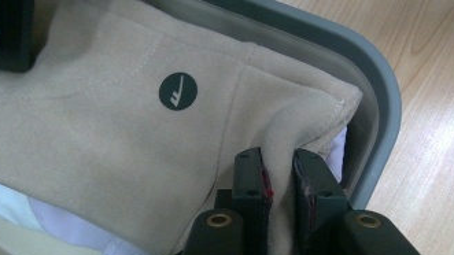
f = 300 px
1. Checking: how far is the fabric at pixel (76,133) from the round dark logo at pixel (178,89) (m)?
0.047 m
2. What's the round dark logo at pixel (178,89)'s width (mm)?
17 mm
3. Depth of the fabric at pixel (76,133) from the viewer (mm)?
126 mm
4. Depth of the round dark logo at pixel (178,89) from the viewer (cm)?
13.2 cm
